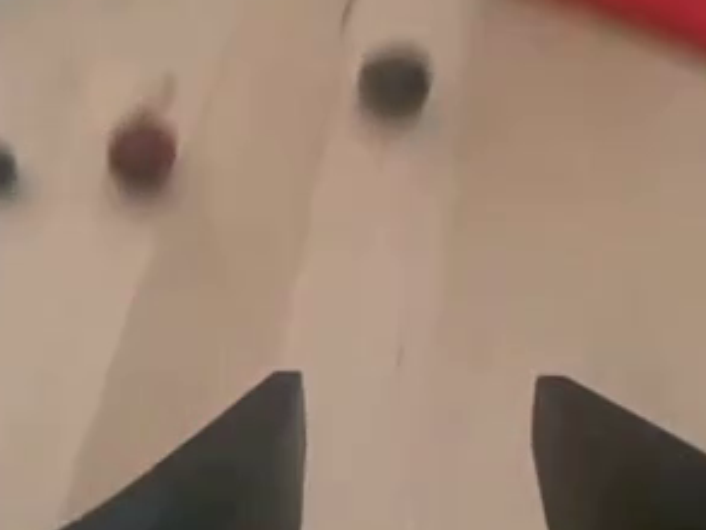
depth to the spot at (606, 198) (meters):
0.281
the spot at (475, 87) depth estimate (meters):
0.307
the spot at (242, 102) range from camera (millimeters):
295
